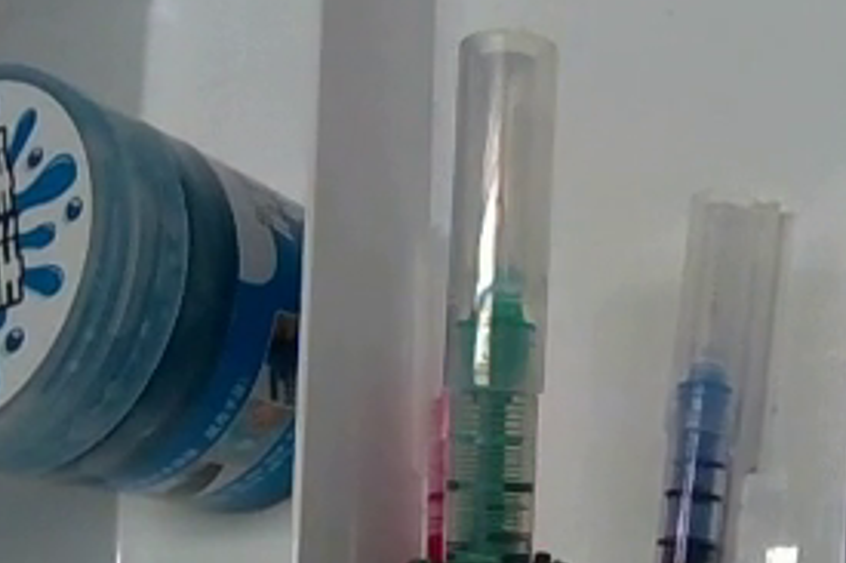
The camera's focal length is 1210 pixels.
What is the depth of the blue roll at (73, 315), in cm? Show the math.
Real size: about 5.9 cm
Endpoints: (43, 474), (113, 112)
Size in the image = sqrt((113 - 43)^2 + (474 - 112)^2) = 369 px
Depth = focal length * real size / size in the image = 1210 * 5.9 / 369 = 19.3 cm
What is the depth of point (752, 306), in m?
0.20
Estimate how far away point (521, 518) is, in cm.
13.5
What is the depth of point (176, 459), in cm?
20.7
